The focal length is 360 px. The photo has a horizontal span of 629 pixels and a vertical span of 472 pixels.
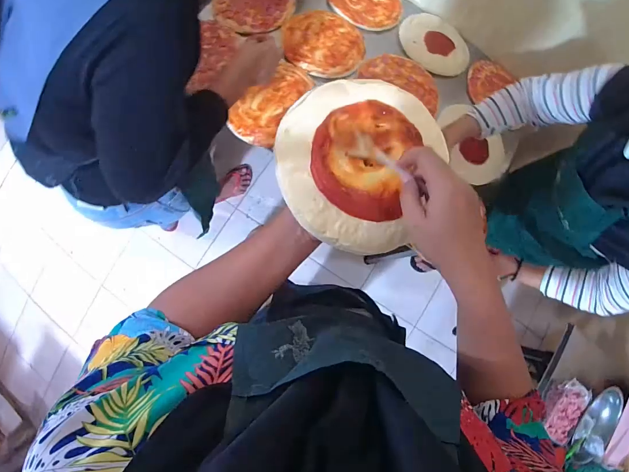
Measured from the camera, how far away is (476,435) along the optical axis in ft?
0.736

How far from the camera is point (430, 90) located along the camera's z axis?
75.1cm

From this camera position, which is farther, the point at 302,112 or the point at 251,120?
the point at 251,120

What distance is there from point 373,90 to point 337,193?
0.128m

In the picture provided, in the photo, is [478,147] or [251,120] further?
[478,147]

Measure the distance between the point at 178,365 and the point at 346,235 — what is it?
0.682 feet

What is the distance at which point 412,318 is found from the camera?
55.55 inches

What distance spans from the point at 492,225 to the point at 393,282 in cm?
57.4

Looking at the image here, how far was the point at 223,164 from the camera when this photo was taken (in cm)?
139.1

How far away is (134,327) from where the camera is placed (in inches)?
12.67

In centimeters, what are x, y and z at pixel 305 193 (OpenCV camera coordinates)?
(-0.9, -4.2, 34.9)

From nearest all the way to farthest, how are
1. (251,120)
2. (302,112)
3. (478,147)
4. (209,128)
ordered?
(302,112), (209,128), (251,120), (478,147)

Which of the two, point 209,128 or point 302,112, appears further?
point 209,128

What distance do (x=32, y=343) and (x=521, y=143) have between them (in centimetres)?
201.8

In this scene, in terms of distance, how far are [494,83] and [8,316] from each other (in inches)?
81.07

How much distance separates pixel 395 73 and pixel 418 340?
42.97 inches

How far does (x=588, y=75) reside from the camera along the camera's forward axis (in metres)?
0.430

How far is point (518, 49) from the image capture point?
77.4cm

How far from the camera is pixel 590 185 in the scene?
456 millimetres

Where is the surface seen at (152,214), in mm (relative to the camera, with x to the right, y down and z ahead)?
(-291, -37, 588)

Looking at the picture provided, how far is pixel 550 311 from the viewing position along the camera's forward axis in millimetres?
1512

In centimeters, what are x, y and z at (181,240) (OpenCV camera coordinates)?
(-52.9, 2.0, 134.9)

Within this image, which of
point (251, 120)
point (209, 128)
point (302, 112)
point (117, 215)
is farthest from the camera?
point (251, 120)
